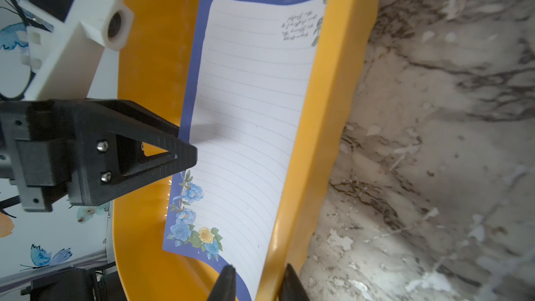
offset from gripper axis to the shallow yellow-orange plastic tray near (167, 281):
left 0.102 m, down 0.138 m
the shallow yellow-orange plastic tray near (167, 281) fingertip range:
0.195 m
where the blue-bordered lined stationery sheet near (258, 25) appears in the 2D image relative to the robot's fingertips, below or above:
above
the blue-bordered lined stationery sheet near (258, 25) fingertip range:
0.159 m
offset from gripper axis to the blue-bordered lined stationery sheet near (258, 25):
right 0.004 m, up 0.108 m
